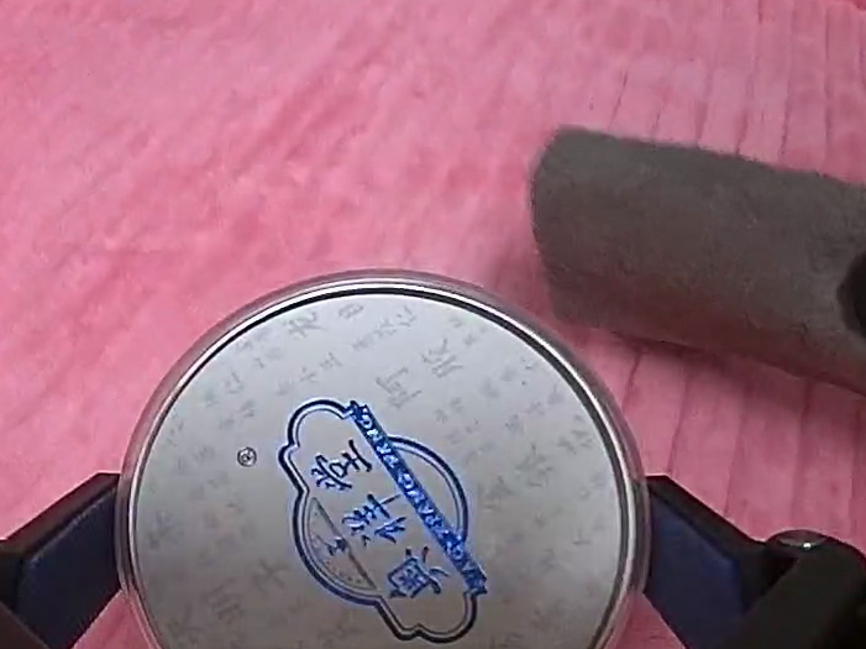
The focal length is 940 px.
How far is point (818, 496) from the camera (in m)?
0.208
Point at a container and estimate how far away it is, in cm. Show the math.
Position in the image: (325, 432)
Edges: (118, 518), (644, 502)
Span in pixels = sqrt((644 - 118)**2 + (518 - 502)**2) = 526 px
Actual span ~ 7.3 cm
Depth = focal length * actual span / span in pixels = 940 * 7.3 / 526 = 13.0 cm
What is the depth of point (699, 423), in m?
0.228
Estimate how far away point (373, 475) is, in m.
0.125
